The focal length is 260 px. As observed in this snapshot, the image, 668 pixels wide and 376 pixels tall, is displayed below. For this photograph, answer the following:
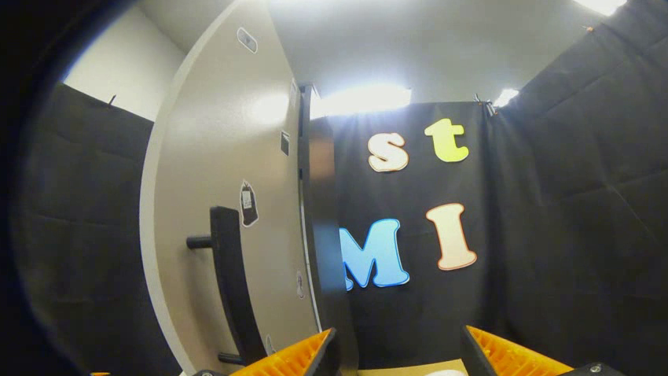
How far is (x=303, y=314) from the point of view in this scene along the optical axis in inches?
13.85

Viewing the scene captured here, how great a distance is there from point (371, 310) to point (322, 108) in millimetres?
781

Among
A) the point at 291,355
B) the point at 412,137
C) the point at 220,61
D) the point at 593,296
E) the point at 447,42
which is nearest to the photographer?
the point at 291,355

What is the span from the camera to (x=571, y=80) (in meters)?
0.501

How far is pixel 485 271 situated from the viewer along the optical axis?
2.443 feet

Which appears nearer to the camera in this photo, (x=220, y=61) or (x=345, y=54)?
(x=220, y=61)

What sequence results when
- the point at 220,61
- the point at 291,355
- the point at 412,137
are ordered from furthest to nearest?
1. the point at 412,137
2. the point at 220,61
3. the point at 291,355

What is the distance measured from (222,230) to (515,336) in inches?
38.03

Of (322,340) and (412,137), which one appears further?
(412,137)

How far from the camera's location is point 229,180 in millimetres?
233

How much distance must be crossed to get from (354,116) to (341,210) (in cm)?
55.0

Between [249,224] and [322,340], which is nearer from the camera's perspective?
[322,340]

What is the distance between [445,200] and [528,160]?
38.3cm

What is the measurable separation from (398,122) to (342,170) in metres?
0.389

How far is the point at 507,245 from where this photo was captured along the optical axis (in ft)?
2.404

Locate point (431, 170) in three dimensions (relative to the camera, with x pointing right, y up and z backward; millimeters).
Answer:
(402, 91, -989)

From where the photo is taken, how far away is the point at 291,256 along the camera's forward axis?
0.368 m

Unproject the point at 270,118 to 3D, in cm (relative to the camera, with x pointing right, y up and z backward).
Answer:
(-10.1, 12.0, -36.2)

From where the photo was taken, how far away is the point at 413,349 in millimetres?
707

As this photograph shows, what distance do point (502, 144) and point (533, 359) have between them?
106.5 cm

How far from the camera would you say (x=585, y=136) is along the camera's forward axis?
1.496ft

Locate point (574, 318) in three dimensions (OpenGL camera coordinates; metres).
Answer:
(0.654, -0.408, -0.357)

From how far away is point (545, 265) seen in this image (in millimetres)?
538
